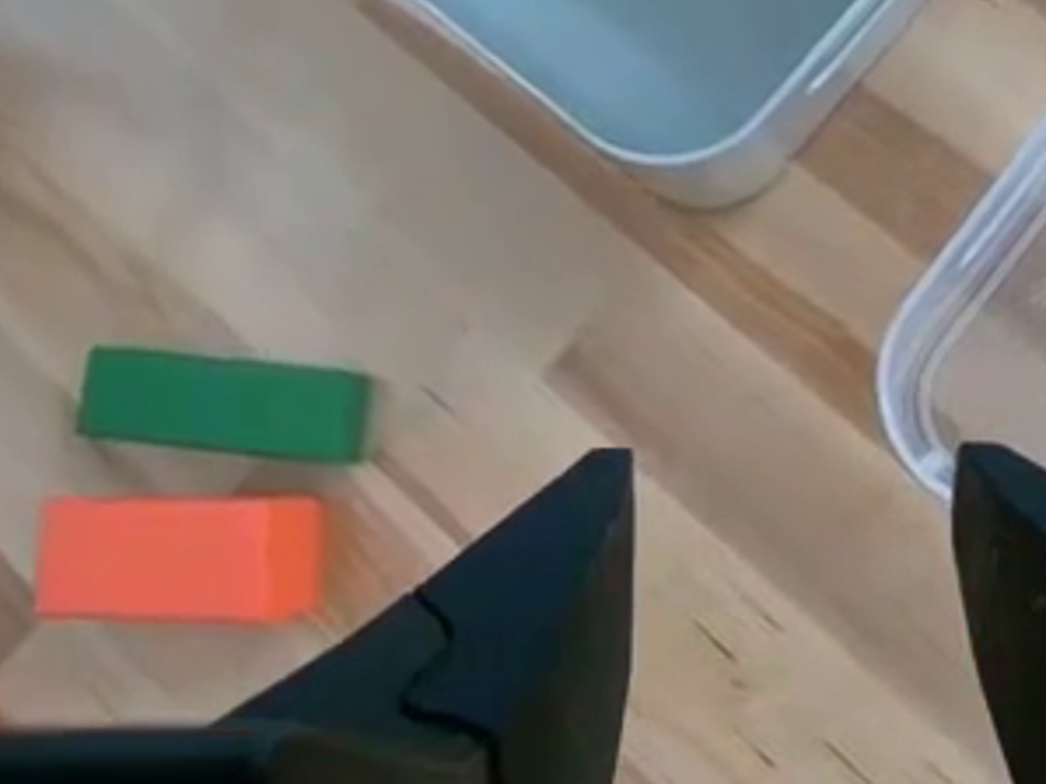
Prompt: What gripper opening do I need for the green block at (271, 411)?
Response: ~0.9 in

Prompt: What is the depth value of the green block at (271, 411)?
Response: ~11.6 in

